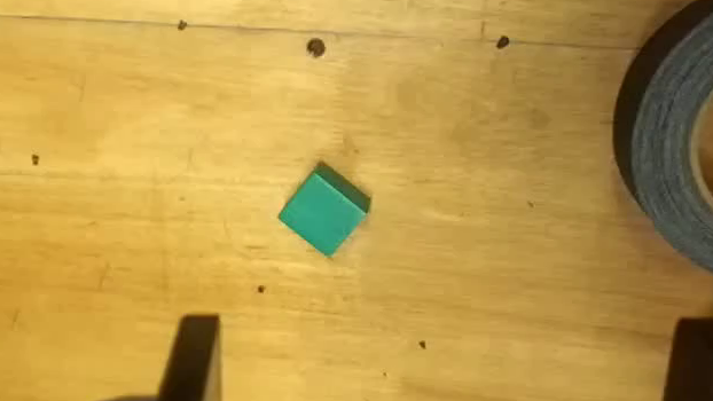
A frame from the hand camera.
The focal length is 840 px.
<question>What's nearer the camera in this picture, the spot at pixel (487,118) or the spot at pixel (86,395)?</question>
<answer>The spot at pixel (487,118) is closest.</answer>
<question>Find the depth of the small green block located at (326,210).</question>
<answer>That's 0.423m.</answer>
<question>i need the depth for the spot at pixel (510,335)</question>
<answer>The camera is 0.451m from the spot at pixel (510,335).</answer>
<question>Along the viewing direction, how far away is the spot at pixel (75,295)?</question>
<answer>0.472m or so.</answer>
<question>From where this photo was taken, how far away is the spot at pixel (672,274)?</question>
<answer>The spot at pixel (672,274) sits about 0.431m away.</answer>
